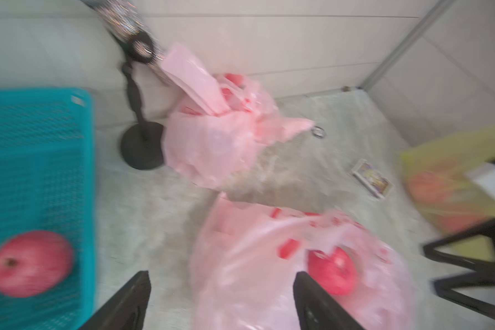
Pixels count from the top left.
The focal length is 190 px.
Left or right: which way must the jaws travel to line up with the teal basket at (x=29, y=135)? Answer: left
Left or right: which way must the jaws travel to line up with the red apple at (x=31, y=263)? Answer: left
How far away along the pointing direction is the teal basket at (x=29, y=135) from the gripper fingertips, in cm? Answer: 26.6
